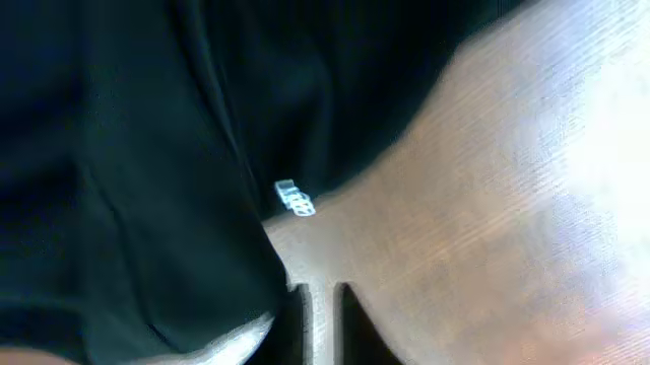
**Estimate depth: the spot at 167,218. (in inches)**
5.8 inches.

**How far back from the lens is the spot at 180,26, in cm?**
11.7 centimeters, roughly.

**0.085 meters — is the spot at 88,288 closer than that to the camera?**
no

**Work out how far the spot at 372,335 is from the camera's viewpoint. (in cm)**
Estimated at 6.4 centimeters.

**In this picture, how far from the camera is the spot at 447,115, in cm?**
Looks like 12.8 centimeters.

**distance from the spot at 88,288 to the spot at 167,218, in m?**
Estimated: 0.060 meters.

